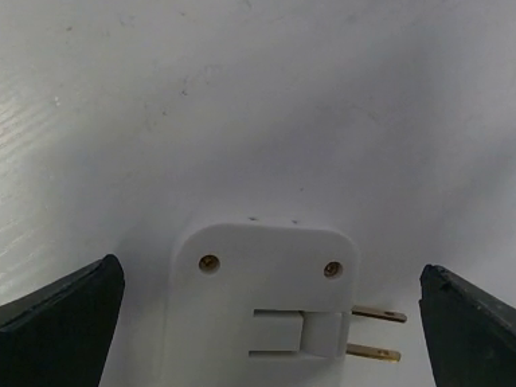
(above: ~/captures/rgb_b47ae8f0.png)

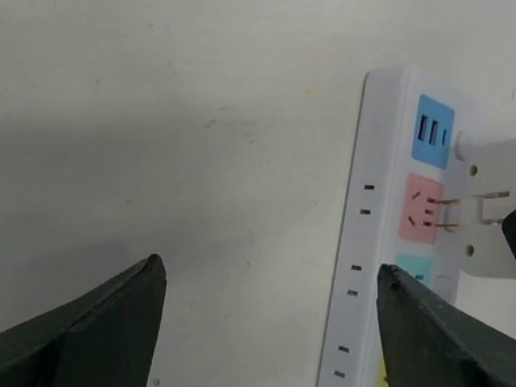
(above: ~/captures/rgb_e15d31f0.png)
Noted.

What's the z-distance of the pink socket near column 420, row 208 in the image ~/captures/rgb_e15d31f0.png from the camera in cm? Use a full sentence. The camera depth at the pink socket near column 420, row 208 in the image ~/captures/rgb_e15d31f0.png is 27.0 centimetres.
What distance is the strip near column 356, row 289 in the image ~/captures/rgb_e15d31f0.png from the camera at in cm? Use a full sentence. The range from the camera to the strip near column 356, row 289 in the image ~/captures/rgb_e15d31f0.png is 26.0 centimetres.
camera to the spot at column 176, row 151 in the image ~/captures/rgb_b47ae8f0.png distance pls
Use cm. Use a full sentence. The distance from the camera to the spot at column 176, row 151 in the image ~/captures/rgb_b47ae8f0.png is 14.9 centimetres.
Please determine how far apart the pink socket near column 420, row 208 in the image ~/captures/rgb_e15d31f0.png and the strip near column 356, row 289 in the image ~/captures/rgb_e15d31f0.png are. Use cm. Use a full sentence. The direct distance between the pink socket near column 420, row 208 in the image ~/captures/rgb_e15d31f0.png and the strip near column 356, row 289 in the image ~/captures/rgb_e15d31f0.png works out to 5.4 centimetres.
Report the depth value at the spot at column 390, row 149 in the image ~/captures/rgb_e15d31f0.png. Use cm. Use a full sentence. The camera depth at the spot at column 390, row 149 in the image ~/captures/rgb_e15d31f0.png is 25.8 centimetres.
